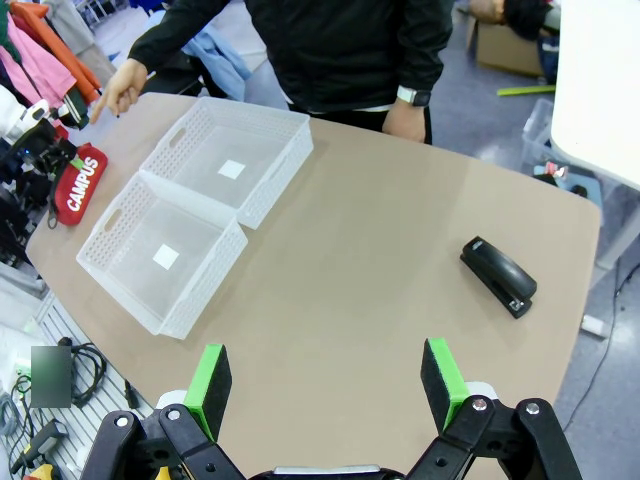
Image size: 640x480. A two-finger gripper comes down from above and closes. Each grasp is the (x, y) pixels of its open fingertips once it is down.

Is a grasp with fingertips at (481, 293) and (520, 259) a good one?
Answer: Yes

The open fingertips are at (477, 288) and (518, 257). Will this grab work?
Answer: Yes

